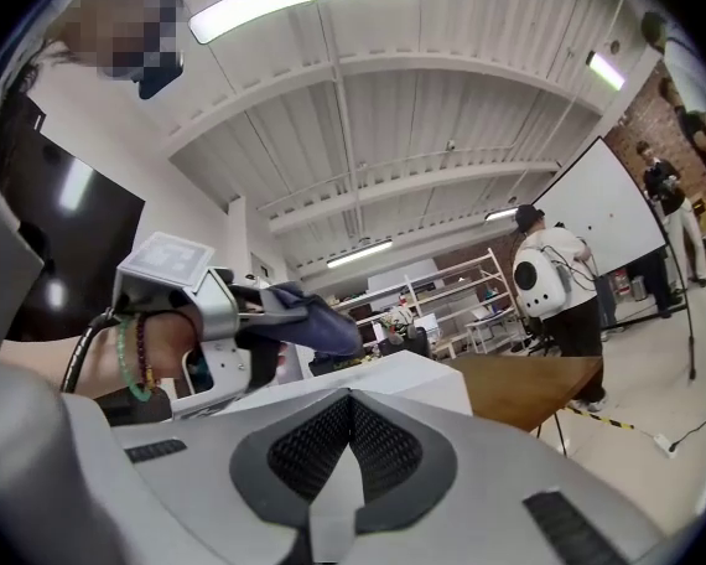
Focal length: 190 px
How far away does pixel 270,197 sit from the point where this was shot?
A: 2.07 m
B: 3.20 m
C: 7.65 m
D: 4.95 m
A: 2.07 m
How much further away from here is pixel 384,186 than pixel 426,397?
A: 1.19 m
B: 8.14 m
C: 2.26 m
D: 4.29 m
C: 2.26 m
How far does pixel 260,324 lie from the point of view of this shot?
A: 0.17 m
B: 0.04 m
C: 0.06 m
D: 0.10 m
A: 0.17 m
How far from the camera would you say pixel 404,295 is?
A: 1.75 m
B: 3.58 m
B: 3.58 m
Am I right that pixel 243,227 is closer to the camera than pixel 331,367, or not?
A: Yes
B: No
A: Yes
What's the length of the vector from pixel 384,186 to pixel 270,197?
A: 0.37 m
B: 0.74 m
C: 1.50 m
C: 1.50 m
